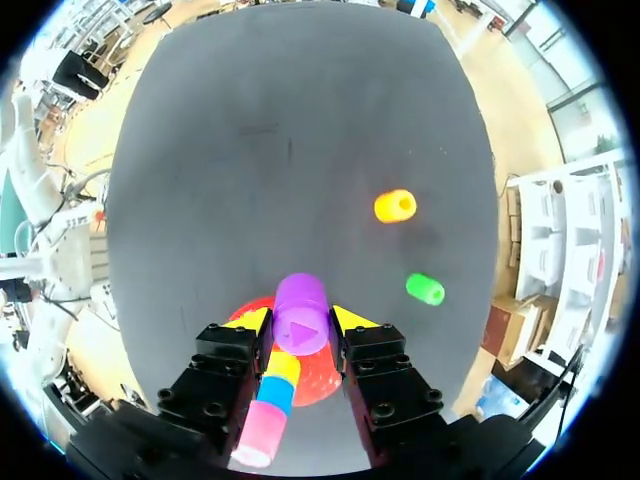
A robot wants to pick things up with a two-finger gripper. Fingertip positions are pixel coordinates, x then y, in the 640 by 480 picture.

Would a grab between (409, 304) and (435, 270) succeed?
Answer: Yes

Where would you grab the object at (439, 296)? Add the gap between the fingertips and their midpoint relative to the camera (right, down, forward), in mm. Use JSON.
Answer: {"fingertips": [[412, 304], [431, 269]], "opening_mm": 47, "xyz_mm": [138, 64, 223]}

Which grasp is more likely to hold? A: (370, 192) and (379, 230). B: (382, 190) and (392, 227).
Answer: B

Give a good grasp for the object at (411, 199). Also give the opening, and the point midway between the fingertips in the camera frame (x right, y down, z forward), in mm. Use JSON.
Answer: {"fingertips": [[386, 185], [397, 229]], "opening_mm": 51, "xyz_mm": [93, -29, 220]}

